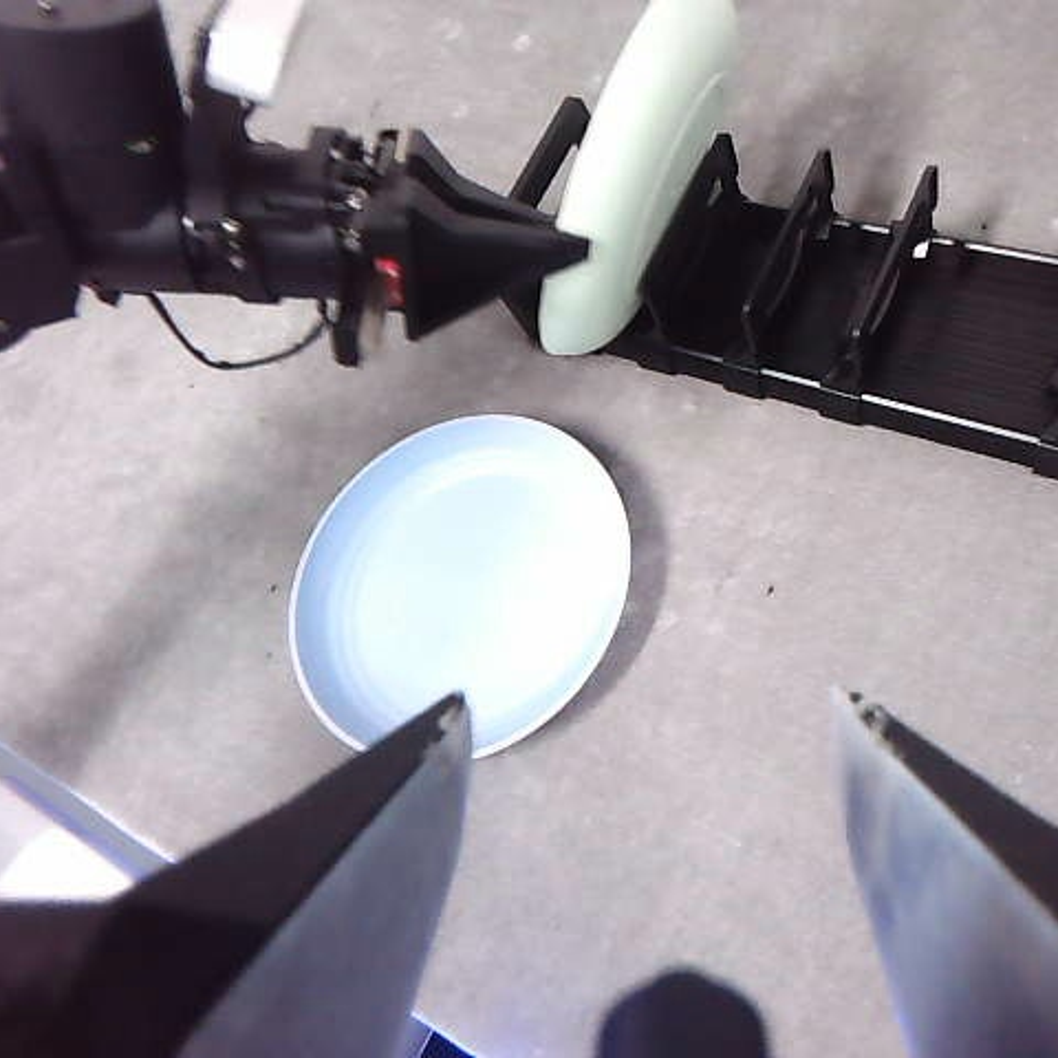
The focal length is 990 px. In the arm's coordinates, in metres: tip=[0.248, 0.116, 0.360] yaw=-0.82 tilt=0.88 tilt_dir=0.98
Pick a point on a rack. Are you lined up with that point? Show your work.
Rack: at (940, 340)
Going straight down, the gripper lands at: (865, 944)
Offset right in the picture: about 0.064 m
Offset up in the picture: about 0.293 m
Picture right, in the arm's axes = (cos(yaw), sin(yaw)) = (cos(-0.82), sin(-0.82)) = (0.682, -0.731)
Picture up, in the arm's axes = (-sin(yaw), cos(yaw)) = (0.731, 0.682)
Move = offset right * picture right + offset up * picture up = 0.064 * (0.682, -0.731) + 0.293 * (0.731, 0.682) = (0.258, 0.153) m
Target = tip + move = (0.248, 0.116) + (0.258, 0.153) = (0.506, 0.269) m
Length of the move = sqrt(0.258^2 + 0.153^2) = 0.300 m
Lined up (within 0.02 m)? 0.300 >= 0.02, so no
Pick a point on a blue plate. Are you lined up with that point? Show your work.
Blue plate: at (461, 578)
Going straight down, the gripper lands at: (865, 944)
Offset right in the picture: about -0.209 m
Offset up in the picture: about 0.191 m
Picture right, in the arm's axes = (cos(yaw), sin(yaw)) = (cos(-0.82), sin(-0.82)) = (0.682, -0.731)
Picture up, in the arm's axes = (-sin(yaw), cos(yaw)) = (0.731, 0.682)
Move = offset right * picture right + offset up * picture up = -0.209 * (0.682, -0.731) + 0.191 * (0.731, 0.682) = (-0.003, 0.283) m
Target = tip + move = (0.248, 0.116) + (-0.003, 0.283) = (0.245, 0.399) m
Length of the move = sqrt((-0.003)^2 + 0.283^2) = 0.283 m
Lined up (within 0.02 m)? 0.283 >= 0.02, so no
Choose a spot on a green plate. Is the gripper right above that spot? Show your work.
Green plate: at (640, 166)
Going straight down, the gripper lands at: (865, 944)
Offset right in the picture: about -0.057 m
Offset up in the picture: about 0.289 m
Picture right, in the arm's axes = (cos(yaw), sin(yaw)) = (cos(-0.82), sin(-0.82)) = (0.682, -0.731)
Picture up, in the arm's axes = (-sin(yaw), cos(yaw)) = (0.731, 0.682)
Move = offset right * picture right + offset up * picture up = -0.057 * (0.682, -0.731) + 0.289 * (0.731, 0.682) = (0.172, 0.239) m
Target = tip + move = (0.248, 0.116) + (0.172, 0.239) = (0.420, 0.355) m
Length of the move = sqrt(0.172^2 + 0.239^2) = 0.294 m
Lined up (within 0.02 m)? 0.294 >= 0.02, so no
